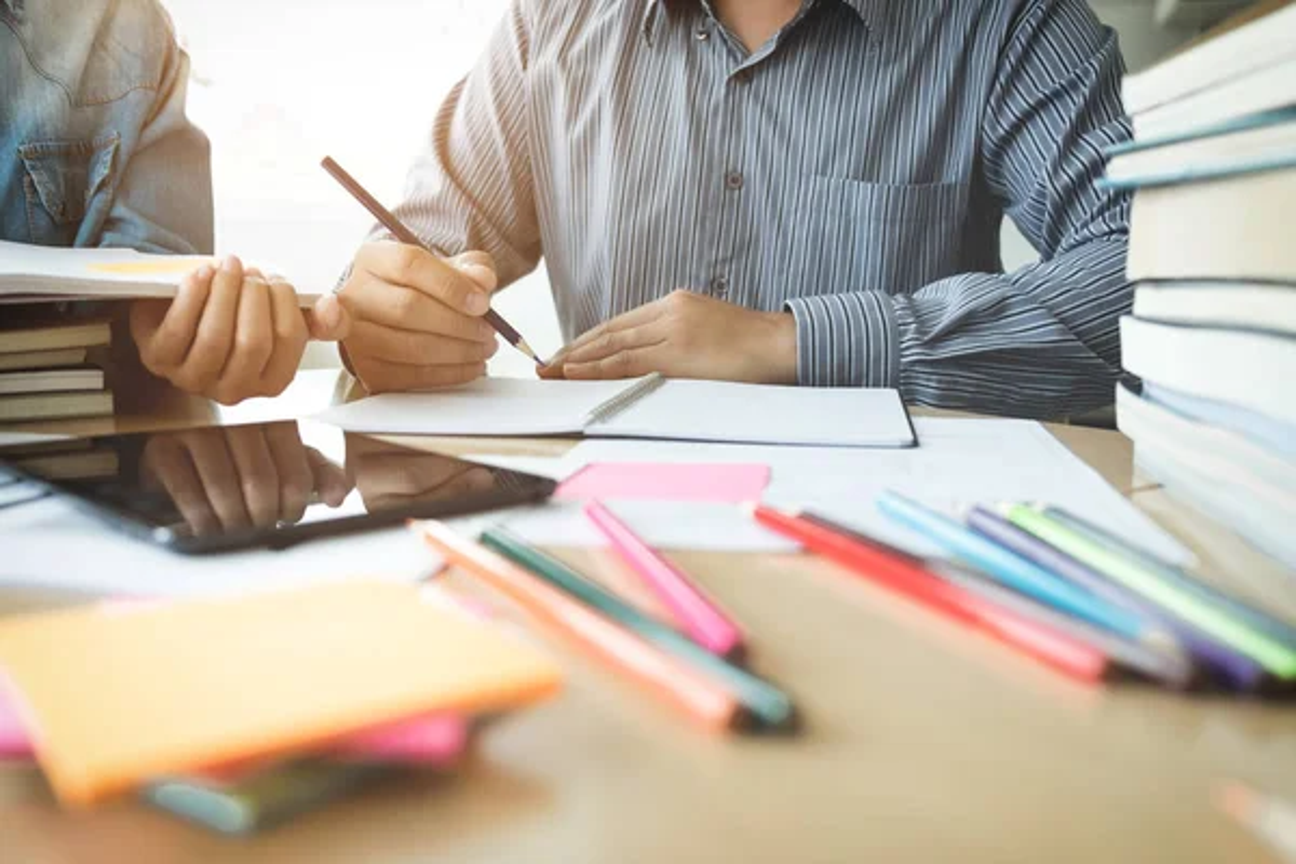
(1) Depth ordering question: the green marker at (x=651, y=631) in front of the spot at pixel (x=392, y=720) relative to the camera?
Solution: no
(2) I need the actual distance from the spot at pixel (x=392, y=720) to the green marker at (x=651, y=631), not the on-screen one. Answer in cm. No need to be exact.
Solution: Looks like 9 centimeters.
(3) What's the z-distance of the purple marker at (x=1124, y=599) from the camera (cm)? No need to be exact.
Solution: The depth is 48 centimeters.
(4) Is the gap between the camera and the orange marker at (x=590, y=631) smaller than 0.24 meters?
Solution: no
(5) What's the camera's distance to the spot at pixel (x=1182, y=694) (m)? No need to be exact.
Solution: About 0.46 meters.
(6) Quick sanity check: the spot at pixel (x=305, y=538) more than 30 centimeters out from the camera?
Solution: yes
